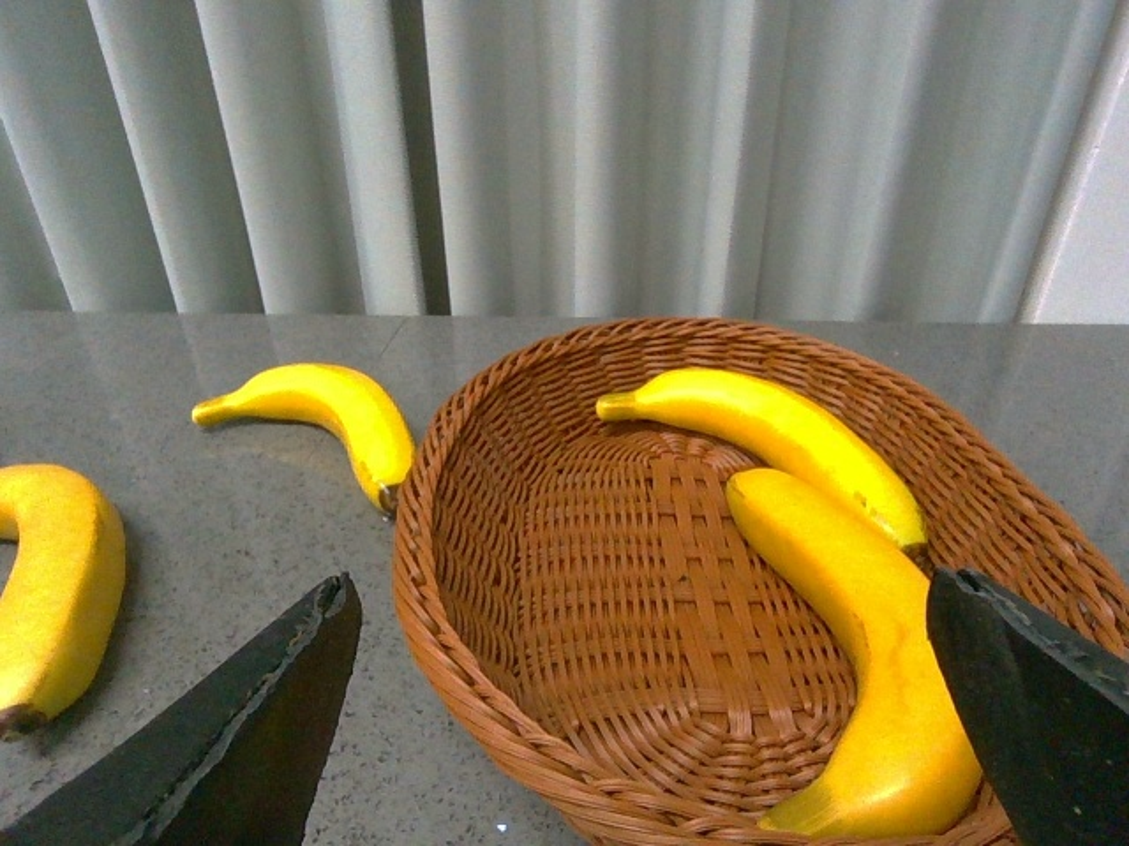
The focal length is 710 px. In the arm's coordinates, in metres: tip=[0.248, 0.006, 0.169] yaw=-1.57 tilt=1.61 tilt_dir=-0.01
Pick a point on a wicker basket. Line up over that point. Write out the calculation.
Wicker basket: at (593, 617)
Where the gripper would land: below the image
Offset right in the image ≈ 0.000 m
Offset up in the image ≈ 0.149 m
Image right, in the arm's axes = (cos(yaw), sin(yaw)) = (cos(-1.57), sin(-1.57)) = (0.001, -1.000)
Image up, in the arm's axes = (-sin(yaw), cos(yaw)) = (1.000, 0.001)
Move = offset right × image right + offset up × image up = 0.000 × (0.001, -1.000) + 0.149 × (1.000, 0.001) = (0.149, 0.000) m
New position = tip + move = (0.248, 0.006) + (0.149, 0.000) = (0.397, 0.006) m
Length of the move = √(0.149² + 0.000²) = 0.149 m
Lined up before moving (within 0.02 m)? 0.149 ≥ 0.02, so no
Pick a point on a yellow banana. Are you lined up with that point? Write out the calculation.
Yellow banana: at (766, 418)
Where the gripper would land: below the image
Offset right in the image ≈ 0.098 m
Offset up in the image ≈ 0.262 m
Image right, in the arm's axes = (cos(yaw), sin(yaw)) = (cos(-1.57), sin(-1.57)) = (0.001, -1.000)
Image up, in the arm's axes = (-sin(yaw), cos(yaw)) = (1.000, 0.001)
Move = offset right × image right + offset up × image up = 0.098 × (0.001, -1.000) + 0.262 × (1.000, 0.001) = (0.262, -0.098) m
New position = tip + move = (0.248, 0.006) + (0.262, -0.098) = (0.510, -0.092) m
Length of the move = √(0.262² + (-0.098)²) = 0.280 m
Lined up (within 0.02 m)? 0.280 ≥ 0.02, so no
